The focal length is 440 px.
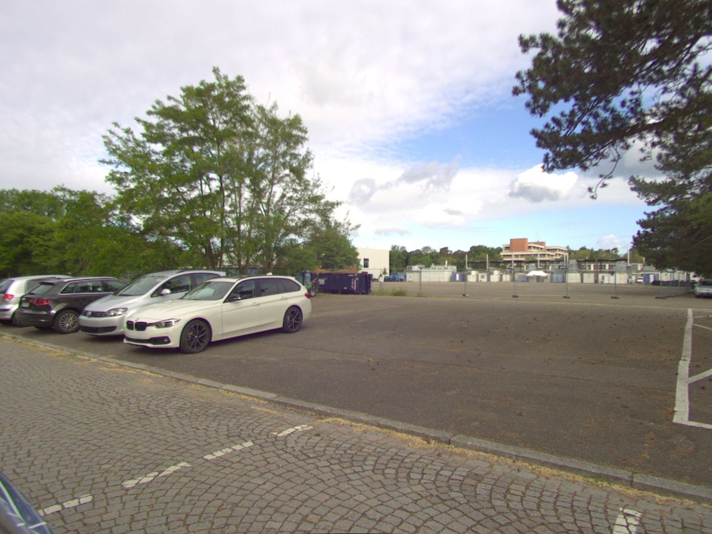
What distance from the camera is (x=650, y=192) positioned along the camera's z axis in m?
40.1

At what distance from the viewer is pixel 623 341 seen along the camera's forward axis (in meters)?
9.02

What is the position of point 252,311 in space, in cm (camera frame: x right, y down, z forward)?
(-229, 97, 983)

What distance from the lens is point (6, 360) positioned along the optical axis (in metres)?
8.16

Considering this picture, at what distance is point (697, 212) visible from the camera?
37.3 m

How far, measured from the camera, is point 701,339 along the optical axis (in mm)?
9097

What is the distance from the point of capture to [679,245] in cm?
3807

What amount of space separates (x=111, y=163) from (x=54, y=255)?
57417 millimetres

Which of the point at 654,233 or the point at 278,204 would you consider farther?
the point at 654,233

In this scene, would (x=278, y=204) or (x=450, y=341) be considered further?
(x=278, y=204)

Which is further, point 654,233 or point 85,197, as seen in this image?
point 654,233

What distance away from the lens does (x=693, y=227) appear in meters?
39.9

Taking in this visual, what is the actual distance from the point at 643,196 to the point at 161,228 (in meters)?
41.4

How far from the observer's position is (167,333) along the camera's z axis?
821 centimetres

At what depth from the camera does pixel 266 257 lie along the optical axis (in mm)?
23688

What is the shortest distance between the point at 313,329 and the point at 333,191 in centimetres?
1616

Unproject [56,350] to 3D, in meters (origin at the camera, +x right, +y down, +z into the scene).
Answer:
(-6.54, 1.78, 9.66)

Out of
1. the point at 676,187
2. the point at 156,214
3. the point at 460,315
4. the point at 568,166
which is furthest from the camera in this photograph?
the point at 676,187

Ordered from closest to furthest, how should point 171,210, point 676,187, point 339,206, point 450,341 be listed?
point 450,341 < point 171,210 < point 339,206 < point 676,187

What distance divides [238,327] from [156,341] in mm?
1686

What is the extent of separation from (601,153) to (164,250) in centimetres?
1639

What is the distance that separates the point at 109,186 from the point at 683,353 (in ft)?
63.0

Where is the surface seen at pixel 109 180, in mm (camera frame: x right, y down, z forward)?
(-9916, -3368, 17741)
